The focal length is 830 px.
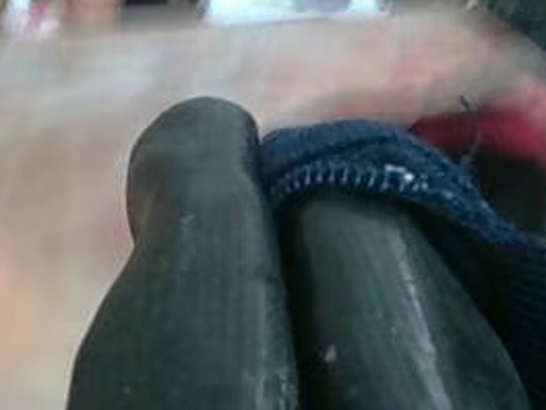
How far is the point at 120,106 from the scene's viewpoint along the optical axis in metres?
0.608

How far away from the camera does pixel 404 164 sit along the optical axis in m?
0.078

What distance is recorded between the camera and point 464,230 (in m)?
0.076

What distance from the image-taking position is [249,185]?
0.077 meters

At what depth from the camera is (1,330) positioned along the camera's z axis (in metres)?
0.369

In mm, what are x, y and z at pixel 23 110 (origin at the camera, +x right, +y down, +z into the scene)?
(-186, -70, 605)

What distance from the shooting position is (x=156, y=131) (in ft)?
0.302

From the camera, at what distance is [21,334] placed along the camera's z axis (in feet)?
1.200

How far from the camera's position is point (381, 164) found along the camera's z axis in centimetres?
7.8

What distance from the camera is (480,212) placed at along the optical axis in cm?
7.8
